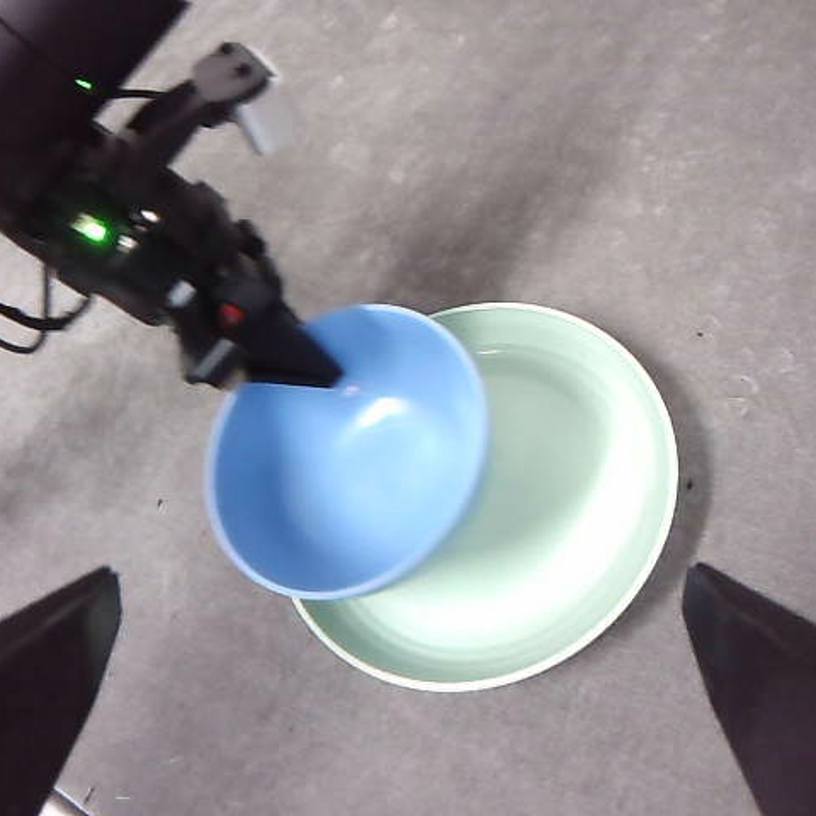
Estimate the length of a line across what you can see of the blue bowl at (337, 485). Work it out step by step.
Actual size ≈ 13.9 cm
Edge pixels: (236, 561), (464, 352)
Size in the image = √((464 − 236)² + (561 − 352)²) = 309 px
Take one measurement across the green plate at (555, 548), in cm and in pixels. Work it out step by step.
Actual size ≈ 18.6 cm
Edge pixels: (423, 688), (598, 329)
Size in the image = √((598 − 423)² + (688 − 329)²) = 399 px
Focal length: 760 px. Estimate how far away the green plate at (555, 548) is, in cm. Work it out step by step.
Distance = focal length × actual size ÷ size in the image = 760 × 18.6 ÷ 399 = 35.4 cm
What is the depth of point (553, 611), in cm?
33.8
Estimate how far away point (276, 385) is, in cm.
37.8
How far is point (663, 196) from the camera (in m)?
0.436
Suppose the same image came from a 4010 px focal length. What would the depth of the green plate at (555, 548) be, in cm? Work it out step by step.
Distance = focal length × actual size ÷ size in the image = 4010 × 18.6 ÷ 399 = 186.9 cm
